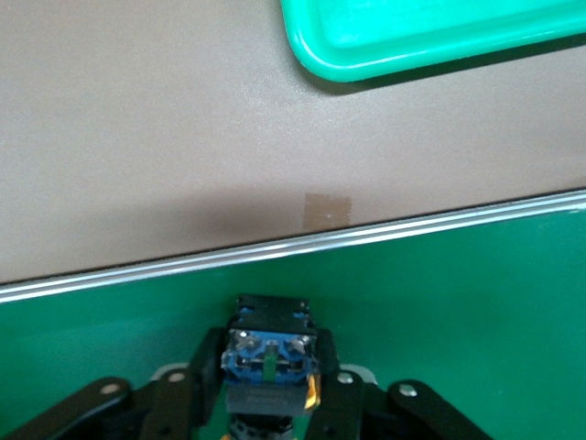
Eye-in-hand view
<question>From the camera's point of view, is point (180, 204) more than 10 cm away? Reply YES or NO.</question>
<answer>YES</answer>
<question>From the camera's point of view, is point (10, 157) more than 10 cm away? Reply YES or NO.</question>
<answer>YES</answer>
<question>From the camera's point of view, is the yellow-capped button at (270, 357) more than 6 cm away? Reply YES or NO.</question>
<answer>YES</answer>
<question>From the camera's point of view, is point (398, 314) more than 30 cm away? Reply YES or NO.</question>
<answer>NO</answer>
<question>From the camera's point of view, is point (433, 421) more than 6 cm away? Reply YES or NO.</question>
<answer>YES</answer>
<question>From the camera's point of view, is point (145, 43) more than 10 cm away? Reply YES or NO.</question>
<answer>YES</answer>
